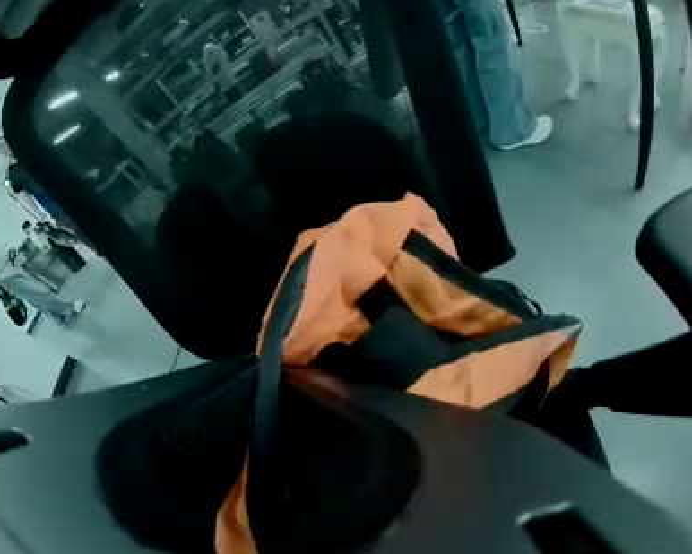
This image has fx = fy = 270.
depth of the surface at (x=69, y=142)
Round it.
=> Measured from the camera, the surface at (x=69, y=142) is 18 centimetres away.
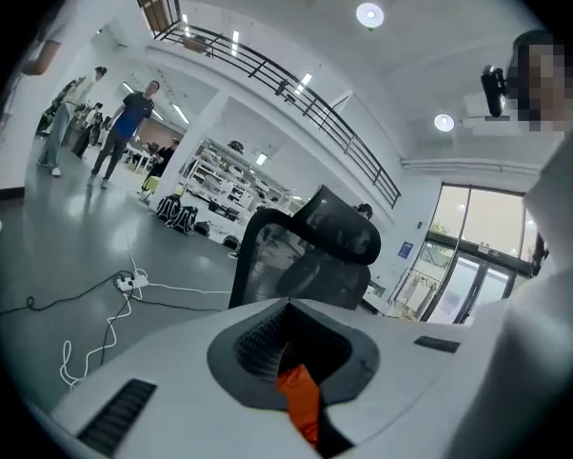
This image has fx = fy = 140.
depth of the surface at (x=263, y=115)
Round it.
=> Measured from the camera, the surface at (x=263, y=115) is 207 centimetres away.
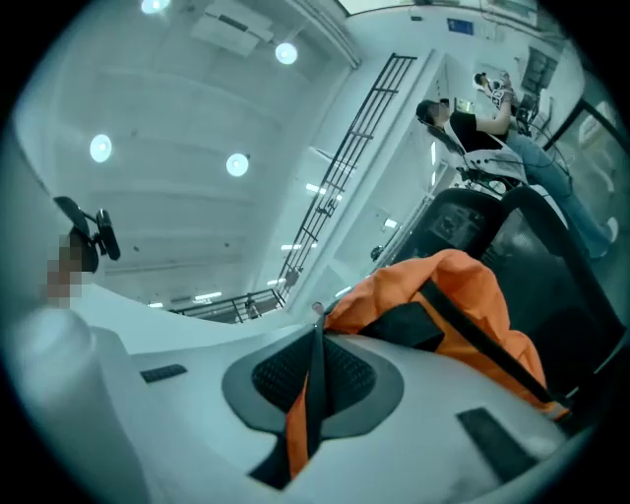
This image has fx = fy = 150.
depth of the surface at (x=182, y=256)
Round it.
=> Measured from the camera, the surface at (x=182, y=256) is 439 centimetres away.
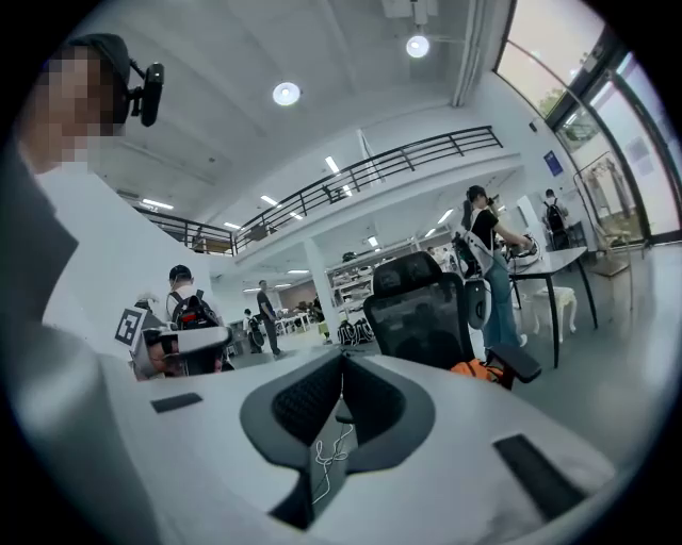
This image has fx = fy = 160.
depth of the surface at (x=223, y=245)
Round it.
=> Measured from the camera, the surface at (x=223, y=245) is 426 centimetres away.
